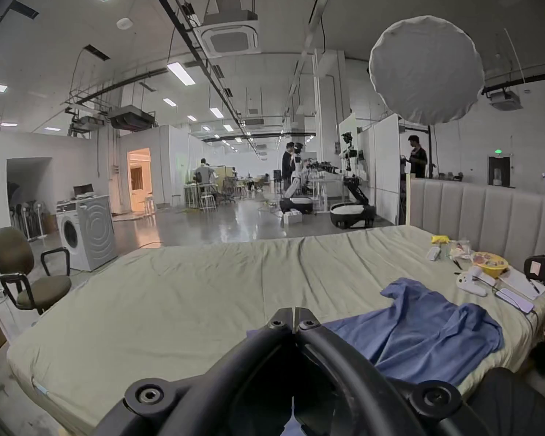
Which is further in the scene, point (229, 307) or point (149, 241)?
point (149, 241)

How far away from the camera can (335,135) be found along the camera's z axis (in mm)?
5784

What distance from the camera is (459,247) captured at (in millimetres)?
701

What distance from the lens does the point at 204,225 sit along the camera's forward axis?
422.0 cm

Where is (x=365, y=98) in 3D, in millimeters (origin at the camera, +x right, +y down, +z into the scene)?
(3103, -4161, 5938)

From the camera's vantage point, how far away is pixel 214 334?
48.0 cm

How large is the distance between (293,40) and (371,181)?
16.011 feet

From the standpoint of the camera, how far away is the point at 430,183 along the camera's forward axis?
3.397 feet

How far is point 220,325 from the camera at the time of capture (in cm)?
51.5

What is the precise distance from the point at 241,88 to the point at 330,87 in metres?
3.51

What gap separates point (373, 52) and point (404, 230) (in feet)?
3.97

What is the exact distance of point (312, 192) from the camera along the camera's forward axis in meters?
4.94

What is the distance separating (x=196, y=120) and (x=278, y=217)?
543.5 cm

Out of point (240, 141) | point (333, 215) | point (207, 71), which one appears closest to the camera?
point (333, 215)

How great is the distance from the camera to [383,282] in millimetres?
654

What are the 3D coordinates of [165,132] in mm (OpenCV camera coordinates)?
(-3763, -2930, 6293)

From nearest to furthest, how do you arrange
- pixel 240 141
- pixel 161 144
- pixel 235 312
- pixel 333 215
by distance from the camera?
pixel 235 312
pixel 333 215
pixel 161 144
pixel 240 141

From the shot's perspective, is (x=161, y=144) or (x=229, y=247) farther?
(x=161, y=144)

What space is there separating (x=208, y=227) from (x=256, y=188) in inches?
131.23

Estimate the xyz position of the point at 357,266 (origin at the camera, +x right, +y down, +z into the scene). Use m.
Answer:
(0.353, 0.204, 0.811)

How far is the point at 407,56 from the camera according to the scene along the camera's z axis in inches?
33.79

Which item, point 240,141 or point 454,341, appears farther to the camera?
point 240,141

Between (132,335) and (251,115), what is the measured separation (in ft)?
28.06
